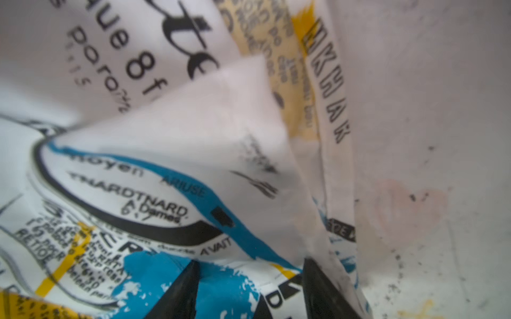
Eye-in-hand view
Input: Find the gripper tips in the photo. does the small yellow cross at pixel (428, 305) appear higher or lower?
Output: lower
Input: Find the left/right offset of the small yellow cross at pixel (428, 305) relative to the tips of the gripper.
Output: 100 millimeters to the right
